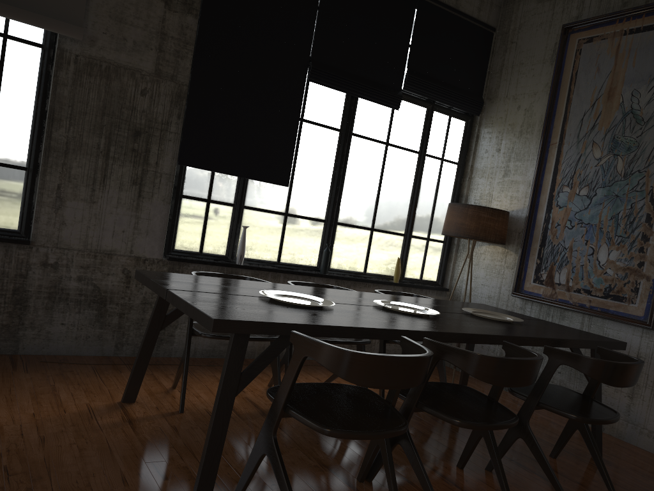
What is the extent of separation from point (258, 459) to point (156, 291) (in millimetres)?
1312

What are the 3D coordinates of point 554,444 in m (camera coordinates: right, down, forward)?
(1.98, 1.58, 4.94)

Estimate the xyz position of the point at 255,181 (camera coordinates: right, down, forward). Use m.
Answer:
(-0.76, -0.87, 5.95)

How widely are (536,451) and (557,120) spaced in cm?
396

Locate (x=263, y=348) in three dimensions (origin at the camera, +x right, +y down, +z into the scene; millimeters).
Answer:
(-693, 926, 6178)

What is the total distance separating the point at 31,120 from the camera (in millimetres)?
4806

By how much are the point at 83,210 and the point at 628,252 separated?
5123 mm

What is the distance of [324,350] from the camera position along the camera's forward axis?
2.71 m

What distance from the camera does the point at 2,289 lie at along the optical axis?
15.7 feet

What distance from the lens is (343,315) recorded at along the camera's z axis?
3.61 m

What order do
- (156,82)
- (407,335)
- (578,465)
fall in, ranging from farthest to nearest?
(156,82) → (578,465) → (407,335)

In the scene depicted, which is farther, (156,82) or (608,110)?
(608,110)

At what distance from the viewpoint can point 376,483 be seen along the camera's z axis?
3575 millimetres

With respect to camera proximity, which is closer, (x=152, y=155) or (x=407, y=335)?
(x=407, y=335)

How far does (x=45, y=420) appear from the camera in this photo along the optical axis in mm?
3673

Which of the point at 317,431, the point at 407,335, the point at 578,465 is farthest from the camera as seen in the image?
the point at 578,465

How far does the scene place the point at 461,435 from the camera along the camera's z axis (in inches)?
188

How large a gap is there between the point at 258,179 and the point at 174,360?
79.2 inches

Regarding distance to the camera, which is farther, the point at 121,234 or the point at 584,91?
the point at 584,91

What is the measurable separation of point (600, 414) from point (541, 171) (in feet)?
11.1

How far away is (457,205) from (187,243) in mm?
3060

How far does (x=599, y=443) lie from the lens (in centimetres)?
478

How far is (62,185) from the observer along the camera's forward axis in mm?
4909
